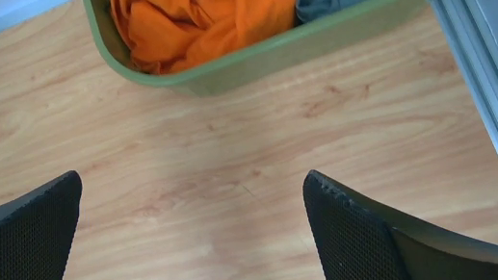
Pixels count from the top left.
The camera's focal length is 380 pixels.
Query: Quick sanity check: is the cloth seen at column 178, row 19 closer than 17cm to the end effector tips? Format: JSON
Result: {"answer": false}
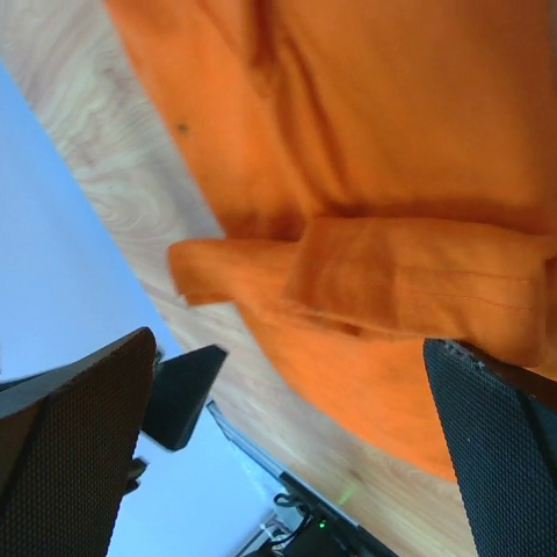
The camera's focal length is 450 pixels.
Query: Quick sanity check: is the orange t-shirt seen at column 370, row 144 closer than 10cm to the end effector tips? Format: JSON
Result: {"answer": true}
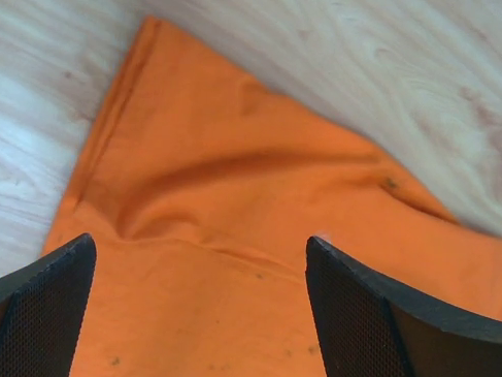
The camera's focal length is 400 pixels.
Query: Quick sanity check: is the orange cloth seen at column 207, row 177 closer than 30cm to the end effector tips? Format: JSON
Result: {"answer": true}
